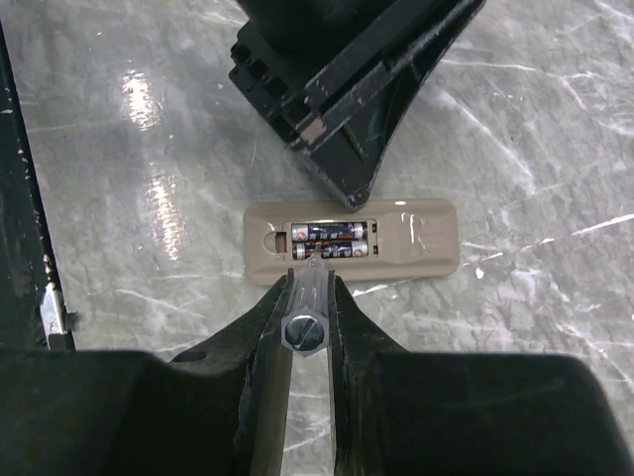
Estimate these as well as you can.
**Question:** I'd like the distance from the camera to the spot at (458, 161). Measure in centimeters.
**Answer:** It's roughly 26.5 centimeters from the lens.

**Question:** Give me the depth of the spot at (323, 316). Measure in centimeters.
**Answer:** Its depth is about 10.5 centimeters.

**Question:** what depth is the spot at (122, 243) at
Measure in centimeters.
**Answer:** About 23.3 centimeters.

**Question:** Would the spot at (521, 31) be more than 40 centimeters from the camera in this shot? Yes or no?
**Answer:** no

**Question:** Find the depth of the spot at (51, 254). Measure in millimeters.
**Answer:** Maybe 227 millimeters.

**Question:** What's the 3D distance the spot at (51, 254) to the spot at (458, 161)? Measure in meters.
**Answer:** That's roughly 0.262 meters.

